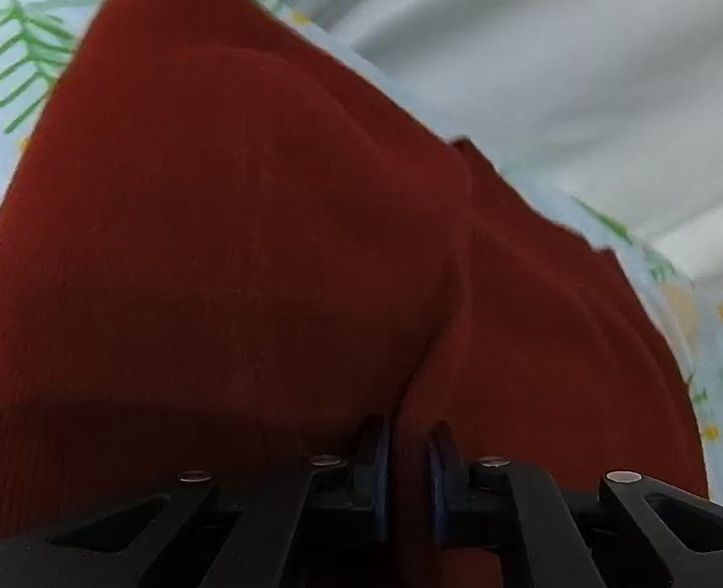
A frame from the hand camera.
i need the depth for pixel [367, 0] 13.2 in
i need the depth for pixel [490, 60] 14.5 in
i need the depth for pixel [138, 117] 5.4 in
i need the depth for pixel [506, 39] 13.8 in
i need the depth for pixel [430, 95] 15.5 in
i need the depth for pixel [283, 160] 6.0 in
